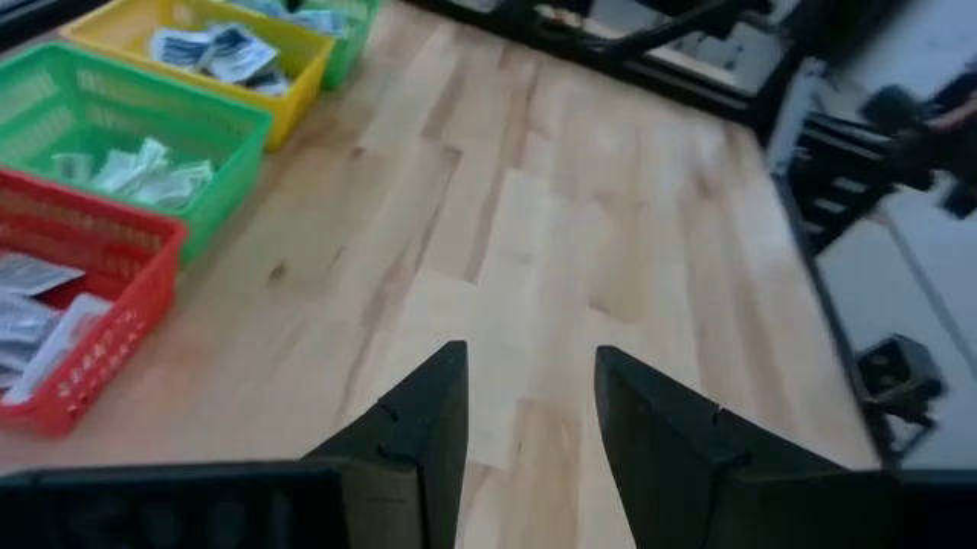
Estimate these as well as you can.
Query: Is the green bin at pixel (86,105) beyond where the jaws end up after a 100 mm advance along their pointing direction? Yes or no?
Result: Yes
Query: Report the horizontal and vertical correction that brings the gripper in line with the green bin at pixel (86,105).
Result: Left by 295 mm / up by 53 mm
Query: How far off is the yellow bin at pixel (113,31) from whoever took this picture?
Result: ~367 mm
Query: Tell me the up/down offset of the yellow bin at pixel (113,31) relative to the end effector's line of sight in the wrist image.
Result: Up by 105 mm
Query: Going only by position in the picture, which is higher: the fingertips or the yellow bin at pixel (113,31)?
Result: The yellow bin at pixel (113,31)
